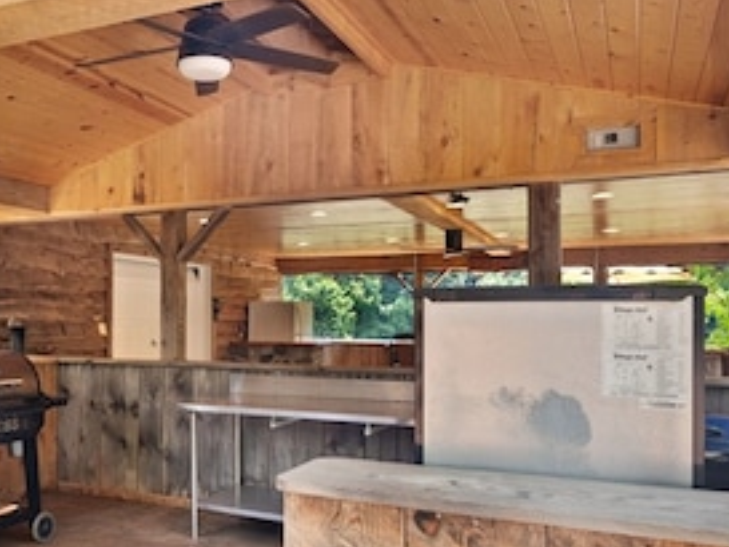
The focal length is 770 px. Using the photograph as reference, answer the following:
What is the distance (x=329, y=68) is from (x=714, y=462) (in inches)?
94.3

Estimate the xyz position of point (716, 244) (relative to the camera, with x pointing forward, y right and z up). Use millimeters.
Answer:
(10771, 4153, 305)

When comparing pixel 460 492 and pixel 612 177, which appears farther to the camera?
pixel 612 177

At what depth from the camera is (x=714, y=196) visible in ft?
22.0

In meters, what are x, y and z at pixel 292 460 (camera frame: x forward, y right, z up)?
(4.92, -0.49, -1.22)

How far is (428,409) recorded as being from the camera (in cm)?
169

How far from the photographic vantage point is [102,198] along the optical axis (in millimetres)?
5294

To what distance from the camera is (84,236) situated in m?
6.90

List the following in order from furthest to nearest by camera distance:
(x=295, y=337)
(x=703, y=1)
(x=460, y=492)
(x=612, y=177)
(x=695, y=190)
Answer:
(x=295, y=337)
(x=695, y=190)
(x=612, y=177)
(x=703, y=1)
(x=460, y=492)

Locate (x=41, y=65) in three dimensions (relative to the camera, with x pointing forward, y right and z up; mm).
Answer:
(3798, -1683, 1091)

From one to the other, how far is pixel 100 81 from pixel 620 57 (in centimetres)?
259

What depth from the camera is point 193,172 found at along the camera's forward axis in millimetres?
5084

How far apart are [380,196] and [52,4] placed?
3095 millimetres

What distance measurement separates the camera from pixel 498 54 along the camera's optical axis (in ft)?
13.7

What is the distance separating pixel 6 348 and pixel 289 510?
528 centimetres

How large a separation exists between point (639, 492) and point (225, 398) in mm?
3923

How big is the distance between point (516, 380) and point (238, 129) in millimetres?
3753

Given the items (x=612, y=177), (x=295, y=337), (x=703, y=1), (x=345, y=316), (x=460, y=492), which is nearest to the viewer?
(x=460, y=492)

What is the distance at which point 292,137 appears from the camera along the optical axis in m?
4.96

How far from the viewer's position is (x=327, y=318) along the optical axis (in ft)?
79.5

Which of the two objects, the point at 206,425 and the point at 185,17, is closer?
the point at 185,17

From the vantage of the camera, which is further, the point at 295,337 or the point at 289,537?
the point at 295,337

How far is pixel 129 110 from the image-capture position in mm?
4702
